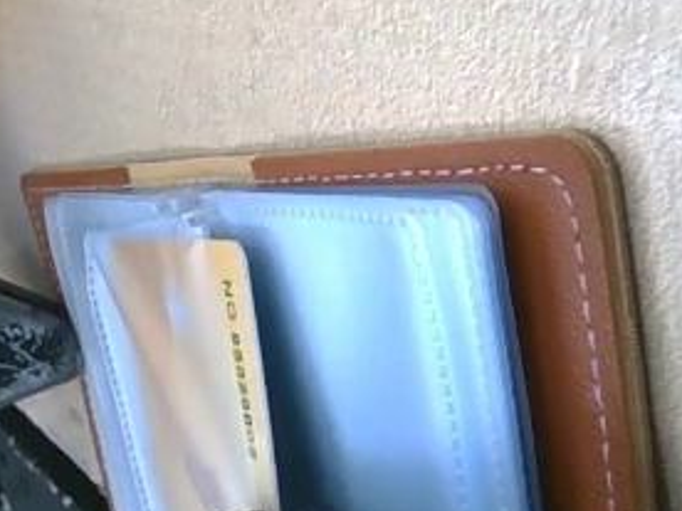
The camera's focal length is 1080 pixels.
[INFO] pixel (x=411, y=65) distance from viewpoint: 121 millimetres.
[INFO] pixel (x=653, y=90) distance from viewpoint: 96 millimetres.
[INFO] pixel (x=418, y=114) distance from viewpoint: 122 millimetres.
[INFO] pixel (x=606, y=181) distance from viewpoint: 101 millimetres.
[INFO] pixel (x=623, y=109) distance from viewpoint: 99 millimetres.
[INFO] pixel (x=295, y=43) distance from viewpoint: 137 millimetres.
